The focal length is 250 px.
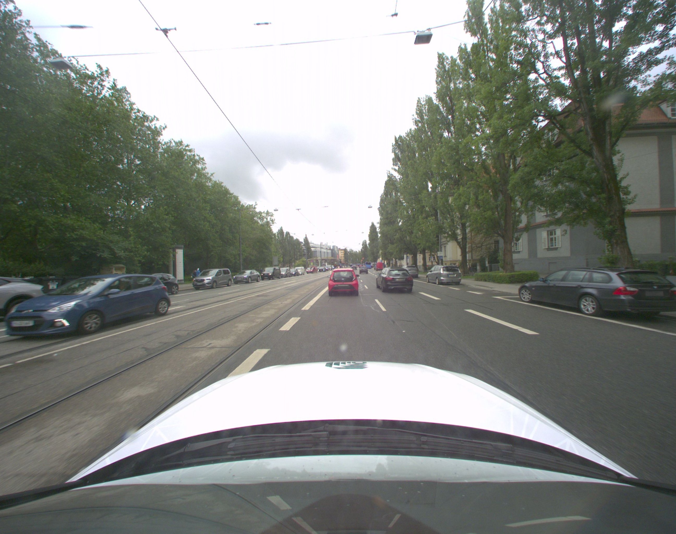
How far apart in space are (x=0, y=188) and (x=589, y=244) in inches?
1674

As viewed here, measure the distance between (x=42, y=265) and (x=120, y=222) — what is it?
7.19 metres

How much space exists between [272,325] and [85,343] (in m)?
3.85

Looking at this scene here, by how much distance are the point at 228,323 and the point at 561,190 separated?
16.7 metres

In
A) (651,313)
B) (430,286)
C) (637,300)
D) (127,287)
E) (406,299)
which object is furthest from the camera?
(430,286)

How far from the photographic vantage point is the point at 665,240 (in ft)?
66.9

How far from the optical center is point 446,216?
29192mm

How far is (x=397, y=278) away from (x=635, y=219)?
22.2 meters

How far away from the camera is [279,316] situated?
7.94m

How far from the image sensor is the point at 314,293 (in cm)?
1473

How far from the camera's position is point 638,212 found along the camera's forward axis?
20433 mm

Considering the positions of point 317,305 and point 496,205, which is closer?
point 317,305

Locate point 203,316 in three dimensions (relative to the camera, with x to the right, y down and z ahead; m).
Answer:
(-4.52, 1.62, 8.17)

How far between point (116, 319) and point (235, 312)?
10.4 feet

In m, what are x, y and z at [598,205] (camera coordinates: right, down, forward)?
(12.52, -2.88, 12.38)

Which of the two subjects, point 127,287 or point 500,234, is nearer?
point 127,287

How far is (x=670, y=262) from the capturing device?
17.4m

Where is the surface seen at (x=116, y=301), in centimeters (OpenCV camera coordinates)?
(-634, 101, 710)

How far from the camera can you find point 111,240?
70.5 feet

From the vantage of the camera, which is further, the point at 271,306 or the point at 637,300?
the point at 271,306

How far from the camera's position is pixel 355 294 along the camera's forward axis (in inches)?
536

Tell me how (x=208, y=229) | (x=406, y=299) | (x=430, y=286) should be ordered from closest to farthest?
(x=406, y=299), (x=430, y=286), (x=208, y=229)

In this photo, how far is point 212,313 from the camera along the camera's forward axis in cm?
867
